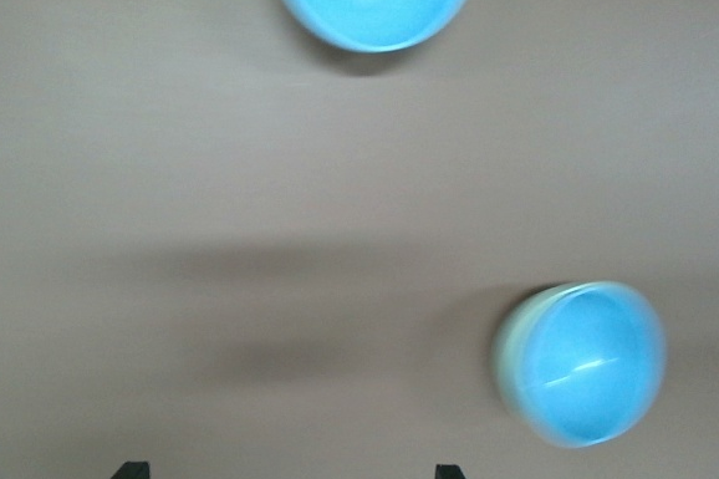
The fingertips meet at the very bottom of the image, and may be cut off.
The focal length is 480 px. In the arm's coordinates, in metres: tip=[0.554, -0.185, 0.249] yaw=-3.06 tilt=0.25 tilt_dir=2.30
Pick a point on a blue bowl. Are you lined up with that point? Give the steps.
Blue bowl: at (368, 20)
Going straight down, the gripper lands at: (264, 280)
Gap right in the picture: about 0.088 m
Gap up in the picture: about 0.198 m
Picture right, in the arm's axes = (cos(yaw), sin(yaw)) = (cos(-3.06), sin(-3.06)) = (-0.997, -0.082)
Picture up, in the arm's axes = (-sin(yaw), cos(yaw)) = (0.082, -0.997)
Move = gap right * picture right + gap up * picture up = 0.088 * (-0.997, -0.082) + 0.198 * (0.082, -0.997) = (-0.071, -0.205) m
Goal = tip + move = (0.554, -0.185) + (-0.071, -0.205) = (0.483, -0.390) m
Length of the move = sqrt((-0.071)^2 + (-0.205)^2) = 0.217 m
Lined up (within 0.02 m)? 0.217 >= 0.02, so no
